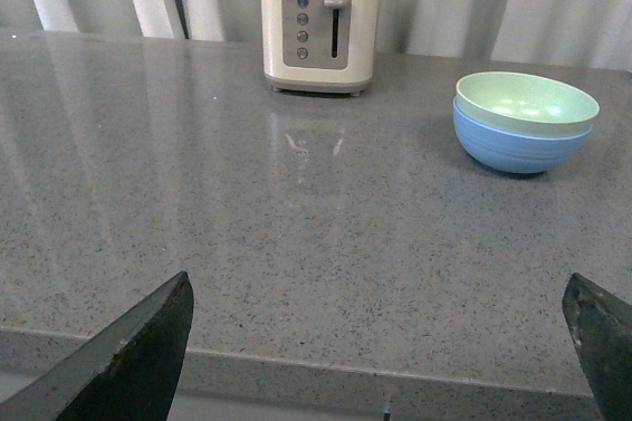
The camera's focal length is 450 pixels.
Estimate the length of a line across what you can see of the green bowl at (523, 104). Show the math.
Real span ≈ 13.2 cm
Opposite edges: (456, 96), (596, 113)
Apparent span = √((596 - 456)² + (113 - 96)²) = 141 px
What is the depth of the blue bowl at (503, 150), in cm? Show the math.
Real span ≈ 11.0 cm
Opposite edges: (456, 131), (572, 154)
Apparent span = √((572 - 456)² + (154 - 131)²) = 118 px
Distance = focal length · real span / apparent span = 450 · 11.0 / 118 = 41.9 cm
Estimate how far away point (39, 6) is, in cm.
84.4
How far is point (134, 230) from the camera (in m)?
0.352
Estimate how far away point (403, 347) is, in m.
0.267
